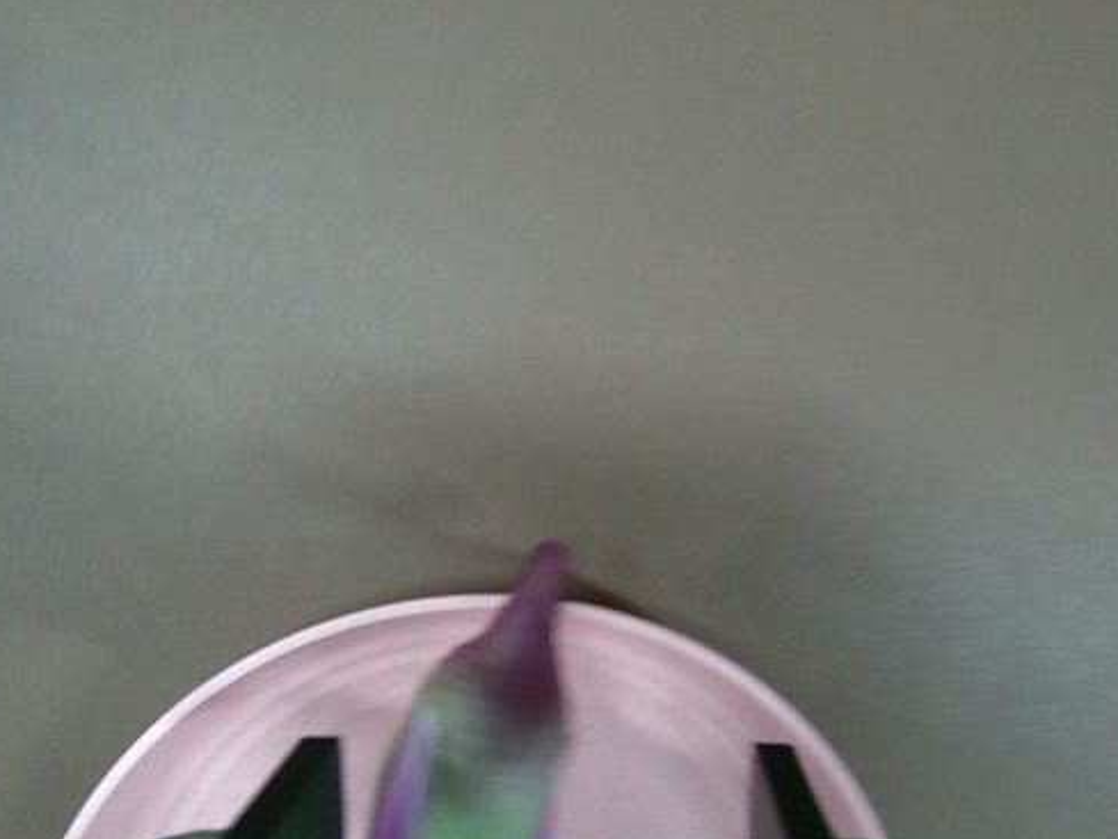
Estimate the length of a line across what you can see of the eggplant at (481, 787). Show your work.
Actual size ≈ 3.2 cm
Edges: (388, 768), (551, 802)
Size in the image = √((551 − 388)² + (802 − 768)²) = 167 px
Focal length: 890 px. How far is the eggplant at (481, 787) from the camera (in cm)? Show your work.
Distance = focal length × actual size ÷ size in the image = 890 × 3.2 ÷ 167 = 17.1 cm
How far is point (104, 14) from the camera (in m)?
0.193
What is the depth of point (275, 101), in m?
0.199
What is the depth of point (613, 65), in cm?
20.6
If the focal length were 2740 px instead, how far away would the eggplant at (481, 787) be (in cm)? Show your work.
Distance = focal length × actual size ÷ size in the image = 2740 × 3.2 ÷ 167 = 52.5 cm
